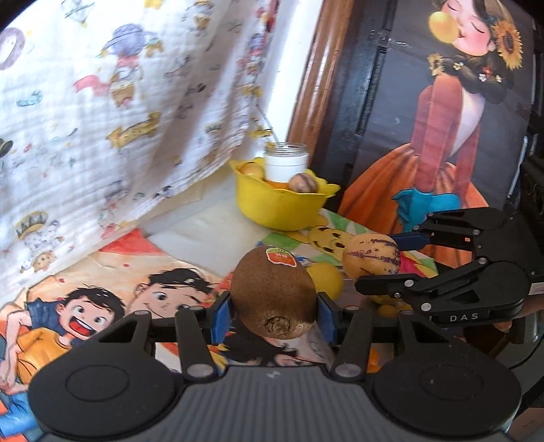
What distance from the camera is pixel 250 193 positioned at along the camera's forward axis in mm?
439

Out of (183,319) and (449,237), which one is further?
(449,237)

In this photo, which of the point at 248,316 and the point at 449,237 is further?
the point at 449,237

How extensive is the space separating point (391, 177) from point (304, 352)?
676mm

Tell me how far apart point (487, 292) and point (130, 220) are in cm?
36.8

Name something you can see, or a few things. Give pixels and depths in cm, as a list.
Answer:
- kiwi (274, 292): 12.8 cm

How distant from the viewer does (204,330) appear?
3.92 inches

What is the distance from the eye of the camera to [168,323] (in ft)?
0.305

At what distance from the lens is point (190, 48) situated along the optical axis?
0.216 meters

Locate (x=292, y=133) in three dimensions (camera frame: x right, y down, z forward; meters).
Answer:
(0.044, -0.250, 0.574)

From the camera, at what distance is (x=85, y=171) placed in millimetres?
178

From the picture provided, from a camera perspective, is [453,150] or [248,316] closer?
[248,316]

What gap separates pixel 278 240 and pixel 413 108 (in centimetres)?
61.8

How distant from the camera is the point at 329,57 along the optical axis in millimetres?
470

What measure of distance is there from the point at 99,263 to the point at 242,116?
0.350m

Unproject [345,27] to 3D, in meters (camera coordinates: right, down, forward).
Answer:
(0.172, -0.503, 0.435)

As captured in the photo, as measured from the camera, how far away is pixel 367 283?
192 mm

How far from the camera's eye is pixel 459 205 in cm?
68.7
